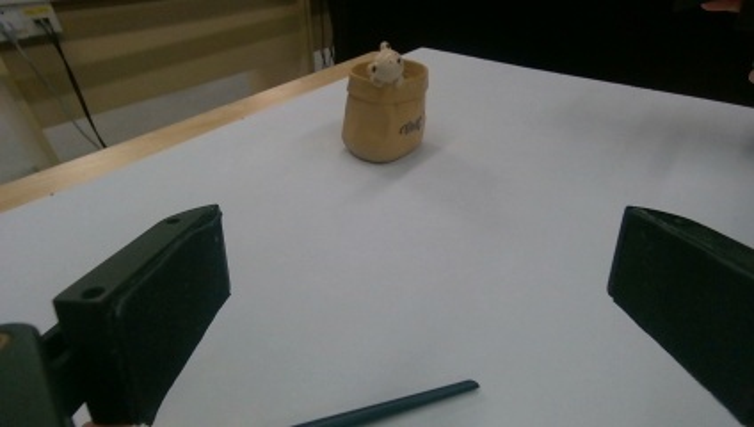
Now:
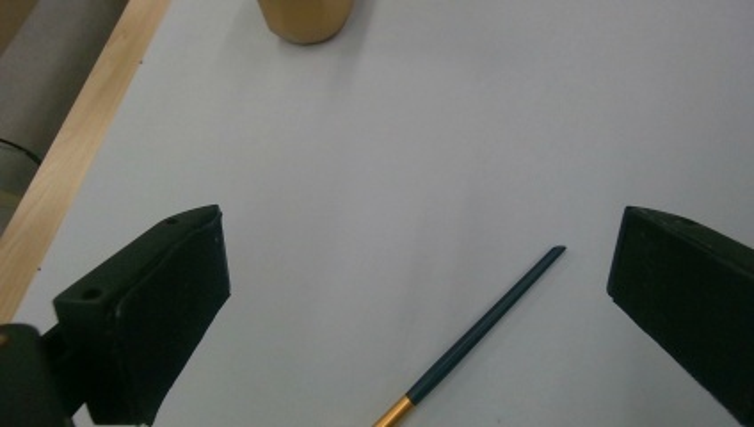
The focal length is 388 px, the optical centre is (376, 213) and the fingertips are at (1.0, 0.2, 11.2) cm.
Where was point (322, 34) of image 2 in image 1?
[377, 157]
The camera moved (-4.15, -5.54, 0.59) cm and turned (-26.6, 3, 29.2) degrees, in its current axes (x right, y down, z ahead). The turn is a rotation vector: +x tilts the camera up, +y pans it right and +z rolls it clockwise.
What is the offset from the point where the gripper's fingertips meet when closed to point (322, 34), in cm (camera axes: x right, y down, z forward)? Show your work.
Same point in image 1: (377, 157)
Lens distortion: small
Corrected for the turn = (377, 157) rotated by (26.6, -3, -29.2) degrees = (271, -33)
Shift in y = -33 - 34 = -67 px
Pixels from centre = -33 - 213 = -246 px
Depth = (focal length · move down - pixels from centre · move ahead) / shift = (388 · (-5.54) - (-246) · 0.59) / (-67) = (-2149.52 - (-145.14)) / (-67) = -2004.38 / (-67) = 29.9 cm
Right of the camera = (x - centre x) · depth / focal length = (322 - 376) · 29.9 / 388 = -4.2 cm
Down from the camera = (y - centre y) · depth / focal length = (34 - 213) · 29.9 / 388 = -13.8 cm
From the fingertips = (right, down, depth) - fingertips = (-4.2, -13.8, 29.9) - (1.0, 0.2, 11.2) = (-5.2, -14.0, 18.7) cm
Between the fingers? no
